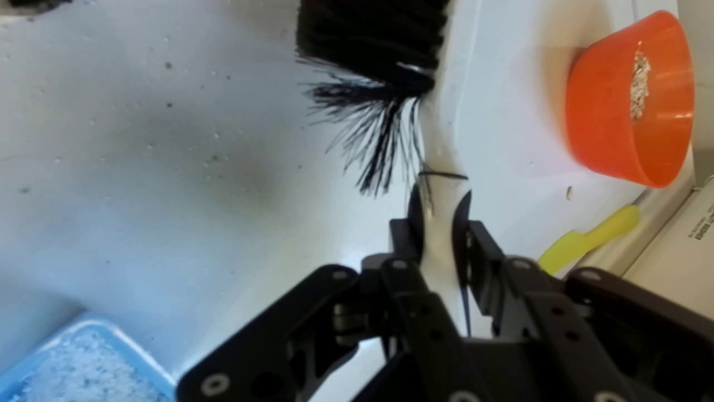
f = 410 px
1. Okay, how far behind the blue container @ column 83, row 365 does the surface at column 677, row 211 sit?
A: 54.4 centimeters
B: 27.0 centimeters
B
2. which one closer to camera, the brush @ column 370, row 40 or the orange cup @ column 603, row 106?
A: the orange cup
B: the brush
B
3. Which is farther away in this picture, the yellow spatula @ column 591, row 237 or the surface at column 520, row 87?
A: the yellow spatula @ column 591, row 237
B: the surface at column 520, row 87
A
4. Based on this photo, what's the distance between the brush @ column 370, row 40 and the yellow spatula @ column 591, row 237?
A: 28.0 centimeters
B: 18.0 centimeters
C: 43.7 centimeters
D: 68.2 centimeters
A
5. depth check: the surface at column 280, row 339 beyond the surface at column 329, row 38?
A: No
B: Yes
A
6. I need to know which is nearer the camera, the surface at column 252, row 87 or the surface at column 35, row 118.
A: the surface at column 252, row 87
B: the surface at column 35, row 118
B
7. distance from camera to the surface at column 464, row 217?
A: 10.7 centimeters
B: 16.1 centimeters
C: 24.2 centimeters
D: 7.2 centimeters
B
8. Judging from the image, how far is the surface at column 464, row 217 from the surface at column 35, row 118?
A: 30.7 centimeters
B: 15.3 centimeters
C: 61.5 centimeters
B
